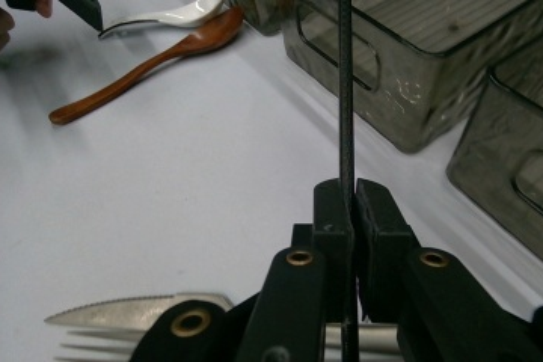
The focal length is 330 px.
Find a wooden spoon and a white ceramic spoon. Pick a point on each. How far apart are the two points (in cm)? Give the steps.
Wooden spoon: at (214, 33), depth ≈ 28.7 cm
White ceramic spoon: at (187, 17), depth ≈ 31.1 cm
Offset in the image plane ≈ 4.3 cm
Depth offset = 31.1 - 28.7 = 2.4 cm
Distance = √(offset in the image plane² + depth offset²) = √(4.3² + 2.4²) = 4.9 cm
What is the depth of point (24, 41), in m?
0.334
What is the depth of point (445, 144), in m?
0.215
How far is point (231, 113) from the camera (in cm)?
25.0
